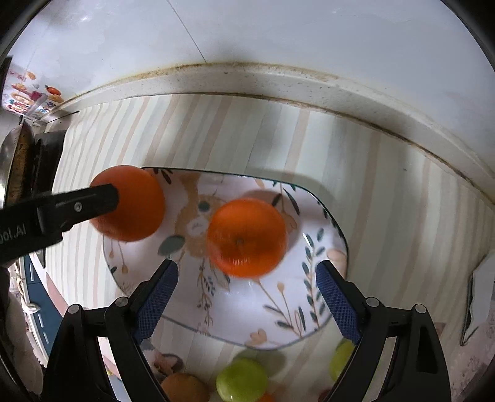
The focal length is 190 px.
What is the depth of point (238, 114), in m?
0.20
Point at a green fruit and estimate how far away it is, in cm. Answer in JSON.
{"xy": [344, 349], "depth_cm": 13.1}
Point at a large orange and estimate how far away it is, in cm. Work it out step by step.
Position in the image: (246, 237)
Opposite edges: (207, 238), (286, 238)
Span in the image = 286 - 207 = 79 px
Actual span: about 5.8 cm
Distance = focal length * actual span / span in the image = 190 * 5.8 / 79 = 13.9 cm
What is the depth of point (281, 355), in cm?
16.6
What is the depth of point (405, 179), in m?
0.15
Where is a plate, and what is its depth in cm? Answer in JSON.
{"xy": [274, 310], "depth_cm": 16.5}
